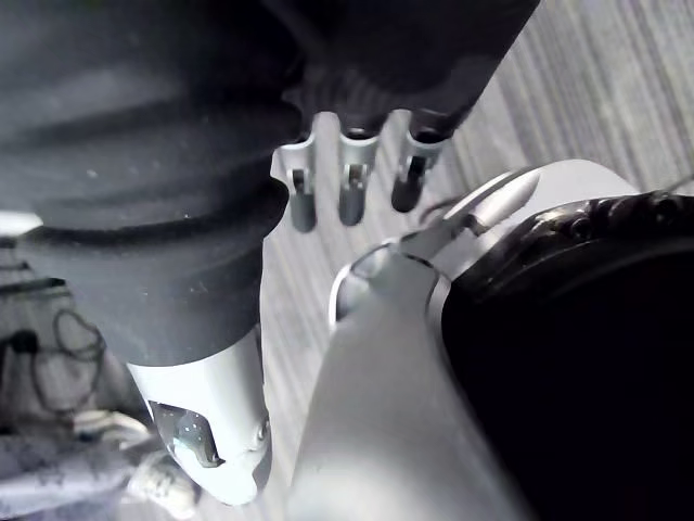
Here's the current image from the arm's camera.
Compute the depth of the surface at (501,68) in camera coordinates.

48.4 cm

Roughly how far is the surface at (356,393) from the surface at (461,185) in the actual scene?

47.8 cm

Not the pixel distance, the real one: how far is the surface at (672,109) from the surface at (425,396)?

57.9 cm

